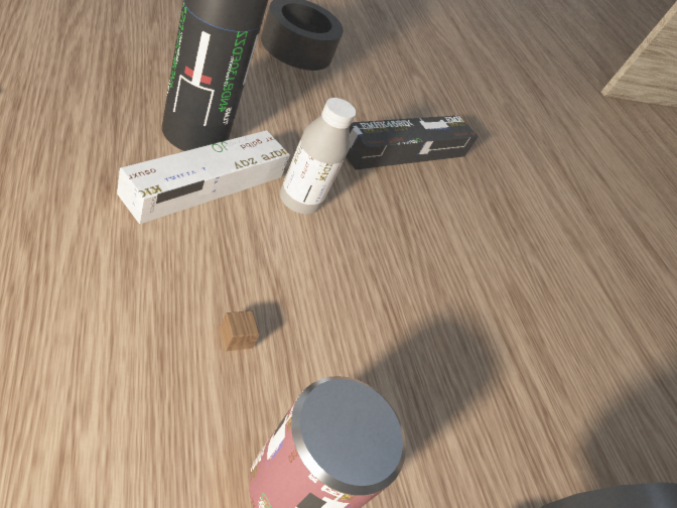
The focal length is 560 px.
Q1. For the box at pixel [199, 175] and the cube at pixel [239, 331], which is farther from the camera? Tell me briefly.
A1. The box is more distant.

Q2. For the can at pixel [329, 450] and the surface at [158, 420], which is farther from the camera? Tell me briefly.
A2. The surface at [158, 420] is more distant.

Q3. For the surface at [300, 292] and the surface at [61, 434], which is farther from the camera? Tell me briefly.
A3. The surface at [300, 292] is more distant.

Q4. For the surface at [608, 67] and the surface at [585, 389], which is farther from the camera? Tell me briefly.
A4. The surface at [608, 67] is more distant.

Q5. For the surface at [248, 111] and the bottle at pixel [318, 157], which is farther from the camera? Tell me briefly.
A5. The surface at [248, 111] is more distant.

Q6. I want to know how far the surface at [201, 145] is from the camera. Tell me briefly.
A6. That's 59.7 cm.

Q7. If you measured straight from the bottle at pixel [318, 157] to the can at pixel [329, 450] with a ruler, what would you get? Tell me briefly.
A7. It's about 30.8 cm.

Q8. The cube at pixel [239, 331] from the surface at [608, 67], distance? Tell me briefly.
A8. Close to 113.8 cm.

